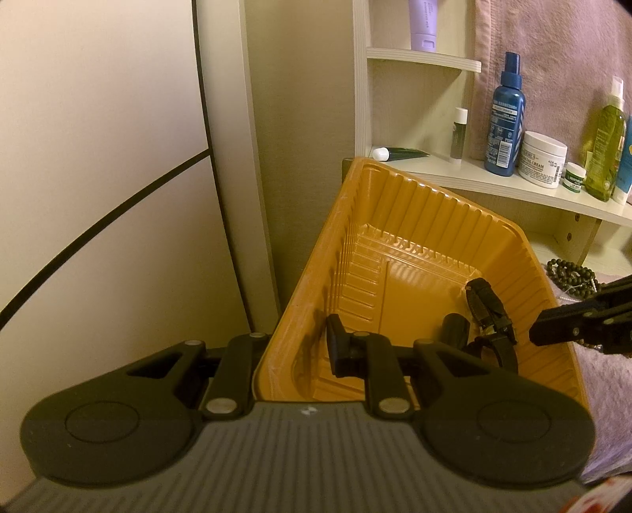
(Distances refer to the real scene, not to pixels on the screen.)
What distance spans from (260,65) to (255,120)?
3.41 inches

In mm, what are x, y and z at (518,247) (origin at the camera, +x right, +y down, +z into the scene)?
(227, -4, 262)

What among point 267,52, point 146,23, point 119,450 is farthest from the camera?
point 267,52

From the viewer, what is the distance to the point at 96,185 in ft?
0.724

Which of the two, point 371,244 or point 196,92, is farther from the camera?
point 196,92

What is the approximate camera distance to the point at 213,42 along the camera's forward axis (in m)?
0.301

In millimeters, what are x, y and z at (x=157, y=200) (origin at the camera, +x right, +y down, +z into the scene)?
(-179, -60, 310)

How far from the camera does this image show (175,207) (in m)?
0.342

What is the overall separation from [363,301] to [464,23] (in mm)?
355

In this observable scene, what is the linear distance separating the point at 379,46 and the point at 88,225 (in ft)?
1.269

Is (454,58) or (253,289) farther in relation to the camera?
(253,289)

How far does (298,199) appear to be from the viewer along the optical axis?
18.56 inches

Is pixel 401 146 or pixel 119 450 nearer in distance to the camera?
pixel 119 450

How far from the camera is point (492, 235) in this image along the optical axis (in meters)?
0.284

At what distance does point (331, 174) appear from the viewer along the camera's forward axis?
1.420ft

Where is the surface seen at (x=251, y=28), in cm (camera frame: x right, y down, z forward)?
(-8.1, -30.7, 31.4)

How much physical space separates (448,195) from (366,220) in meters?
0.094

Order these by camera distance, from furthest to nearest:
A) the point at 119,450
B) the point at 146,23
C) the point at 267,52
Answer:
the point at 267,52, the point at 146,23, the point at 119,450

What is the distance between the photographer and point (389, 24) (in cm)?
27.6

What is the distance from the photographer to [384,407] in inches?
2.28

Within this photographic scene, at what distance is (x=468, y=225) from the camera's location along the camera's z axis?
28.8cm

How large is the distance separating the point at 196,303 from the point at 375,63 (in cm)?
41.4

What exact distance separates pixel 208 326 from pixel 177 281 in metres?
0.116
